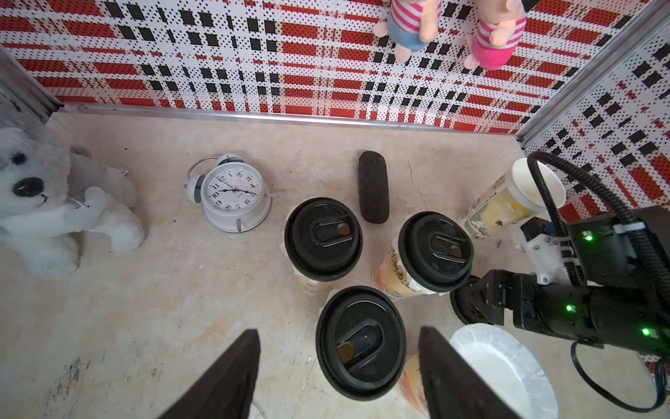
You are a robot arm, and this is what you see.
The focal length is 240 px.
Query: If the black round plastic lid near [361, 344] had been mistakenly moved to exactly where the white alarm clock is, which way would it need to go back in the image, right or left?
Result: right
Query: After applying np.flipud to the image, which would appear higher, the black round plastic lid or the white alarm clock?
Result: the black round plastic lid
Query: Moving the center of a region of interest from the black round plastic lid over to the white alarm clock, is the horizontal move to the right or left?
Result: left
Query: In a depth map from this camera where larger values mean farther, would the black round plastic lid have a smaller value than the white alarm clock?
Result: yes
